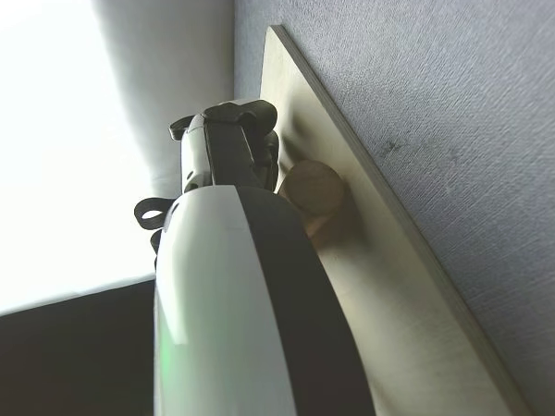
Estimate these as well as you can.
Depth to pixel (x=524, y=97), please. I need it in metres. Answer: 0.065 metres
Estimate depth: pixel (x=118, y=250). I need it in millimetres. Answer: 456 millimetres
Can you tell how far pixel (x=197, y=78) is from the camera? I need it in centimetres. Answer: 28.5 centimetres
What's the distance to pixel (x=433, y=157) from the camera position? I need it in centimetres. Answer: 9.2 centimetres
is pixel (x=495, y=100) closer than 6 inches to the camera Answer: yes
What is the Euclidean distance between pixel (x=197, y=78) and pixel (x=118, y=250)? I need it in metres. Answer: 0.307 metres
